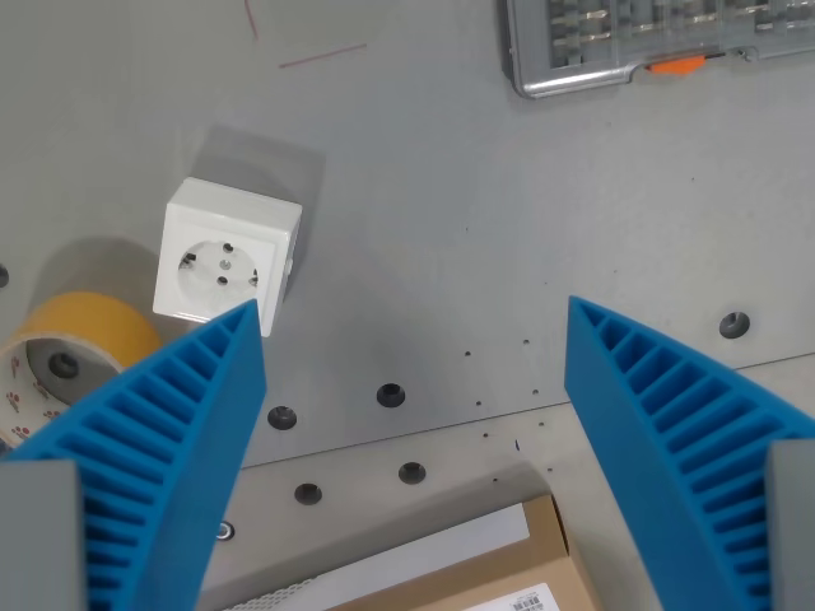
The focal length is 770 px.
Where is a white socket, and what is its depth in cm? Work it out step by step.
Pixel: (227, 241)
Edges: (162, 243), (289, 269)
Span in the image = √((289 − 162)² + (269 − 243)²) = 130 px
Physical span ≈ 6.3 cm
Distance = focal length × physical span ÷ span in the image = 770 × 6.3 ÷ 130 = 37.3 cm
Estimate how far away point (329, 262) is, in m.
0.440
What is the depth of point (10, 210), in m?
0.422
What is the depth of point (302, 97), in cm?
40.0
